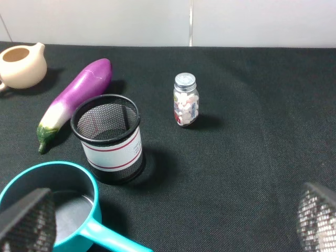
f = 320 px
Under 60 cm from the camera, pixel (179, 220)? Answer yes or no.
Yes

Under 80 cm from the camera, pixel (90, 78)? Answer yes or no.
Yes

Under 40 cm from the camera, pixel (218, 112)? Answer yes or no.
No

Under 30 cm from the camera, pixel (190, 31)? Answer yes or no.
No

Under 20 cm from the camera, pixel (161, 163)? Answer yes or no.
No

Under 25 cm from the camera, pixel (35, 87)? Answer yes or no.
No

